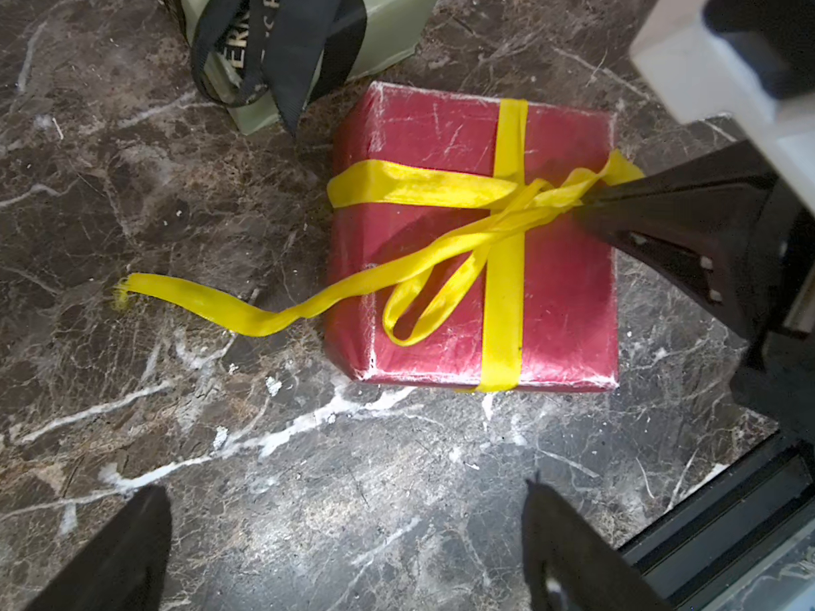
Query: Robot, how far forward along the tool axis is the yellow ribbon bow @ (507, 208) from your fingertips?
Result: 13.2cm
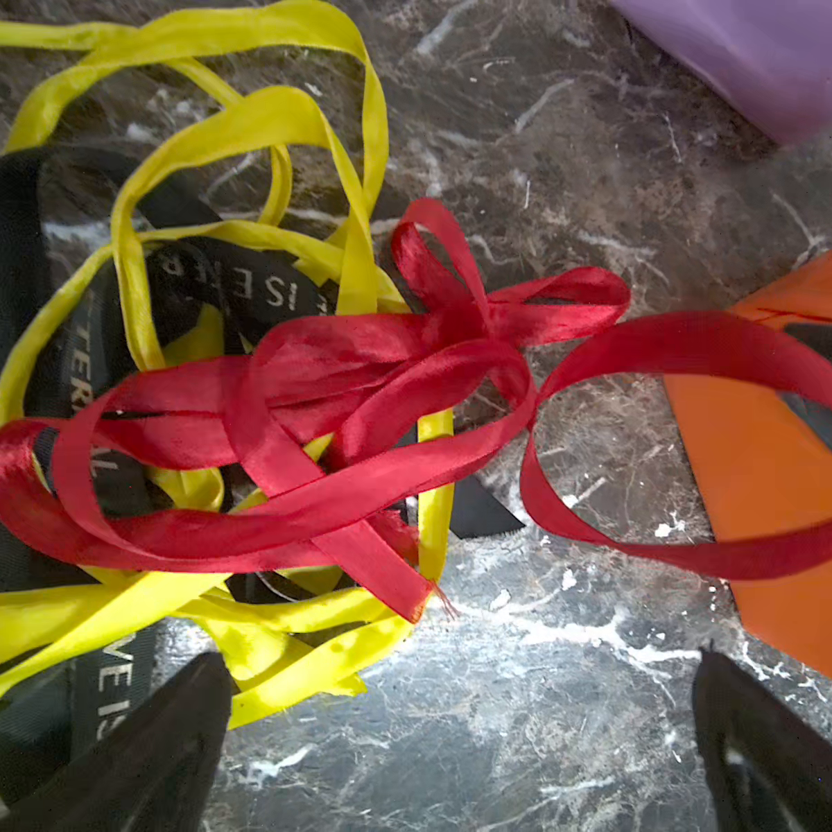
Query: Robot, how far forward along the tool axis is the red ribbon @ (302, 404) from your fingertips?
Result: 9.8cm
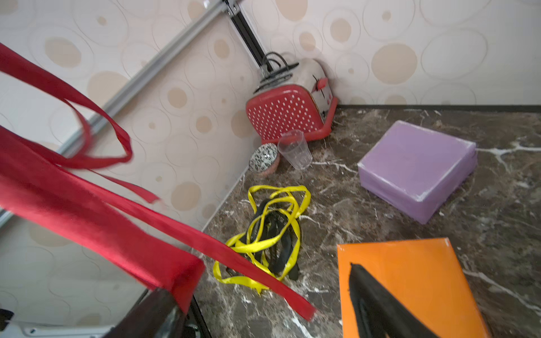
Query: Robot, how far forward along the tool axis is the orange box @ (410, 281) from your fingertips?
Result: 8.7cm
